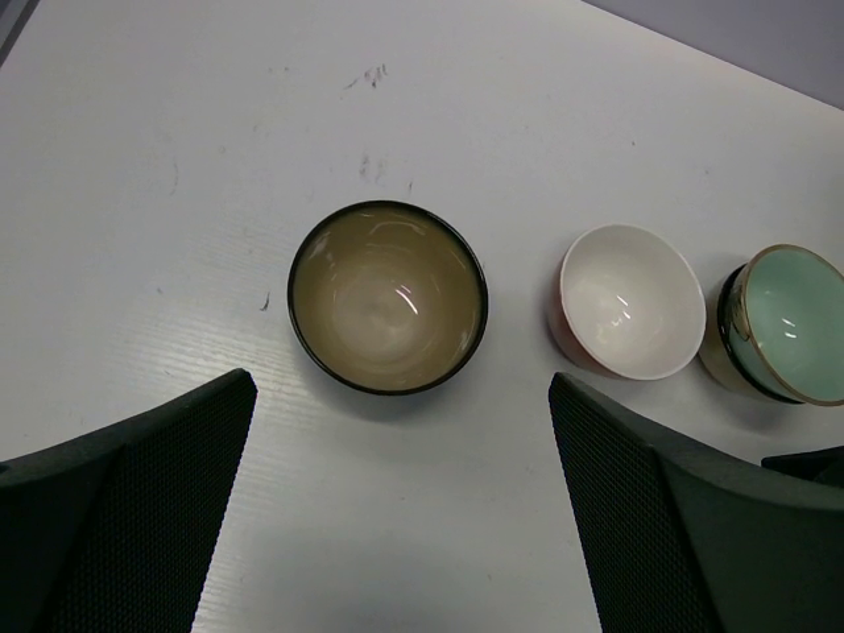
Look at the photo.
Input: Sideways, where's the mint green bowl at pixel (786, 296) compared to the fingertips?
[A] left: 11.7 inches [B] right: 11.7 inches
Output: B
Input: does the gripper need to shift left to line up with the white bowl at pixel (631, 297)
[A] No [B] Yes
Output: A
Input: For the next grasp on the tan dark-rimmed bowl at pixel (388, 296), shift left or shift right?
[A] right [B] left
Output: B
